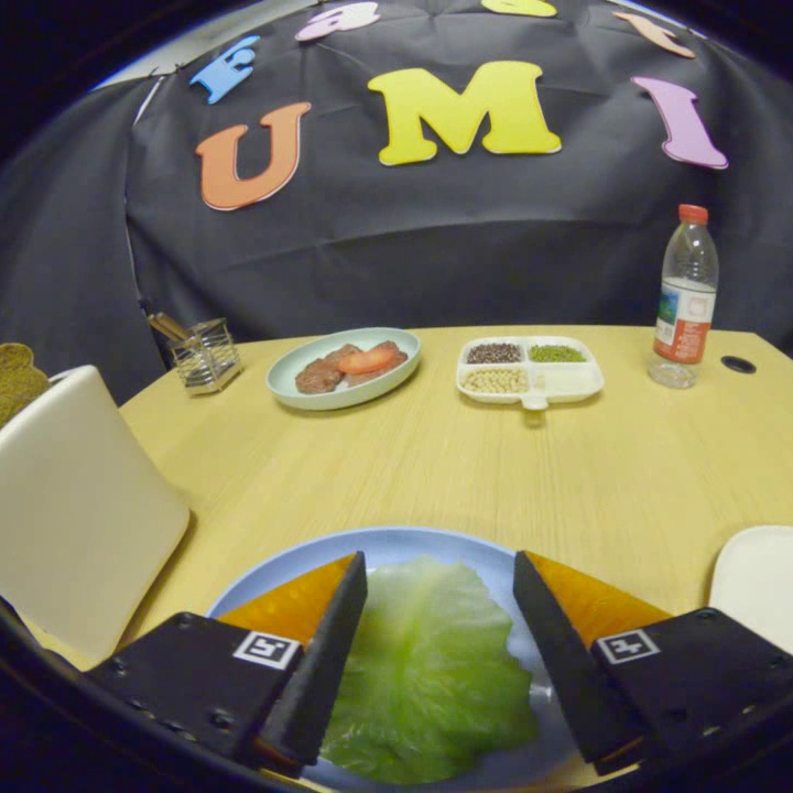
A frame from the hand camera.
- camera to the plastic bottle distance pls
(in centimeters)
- roughly 28.8 centimetres
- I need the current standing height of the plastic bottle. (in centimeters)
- roughly 23.2 centimetres
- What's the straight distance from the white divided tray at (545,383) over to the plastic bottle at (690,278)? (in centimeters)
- roughly 21.5 centimetres
